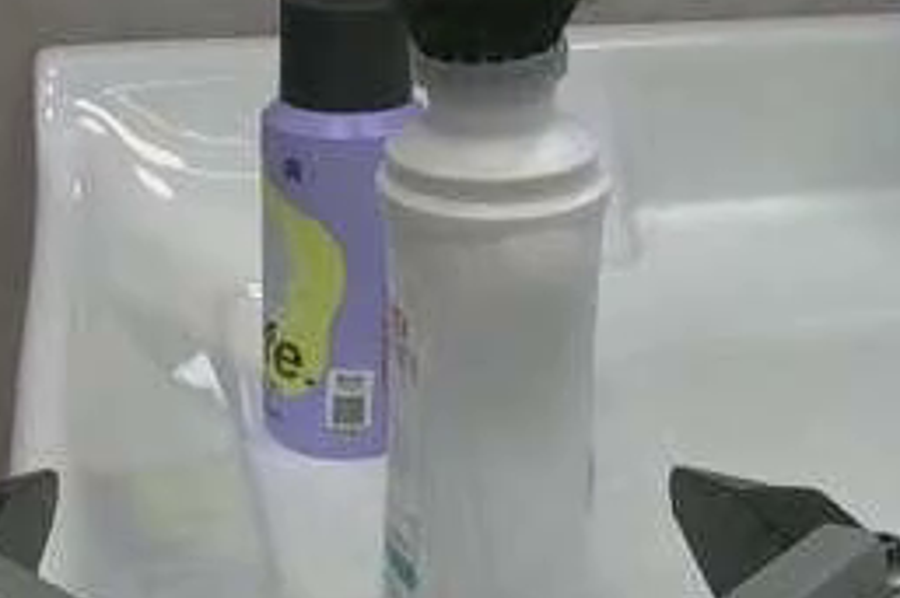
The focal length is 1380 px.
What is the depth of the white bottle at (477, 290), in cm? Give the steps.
True size ~ 3.5 cm
Endpoints: (390, 290), (597, 290)
Size in the image = 597 - 390 = 207 px
Depth = focal length * true size / size in the image = 1380 * 3.5 / 207 = 23.3 cm
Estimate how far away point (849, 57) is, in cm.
53.1
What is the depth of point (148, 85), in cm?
48.6
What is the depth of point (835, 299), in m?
0.466
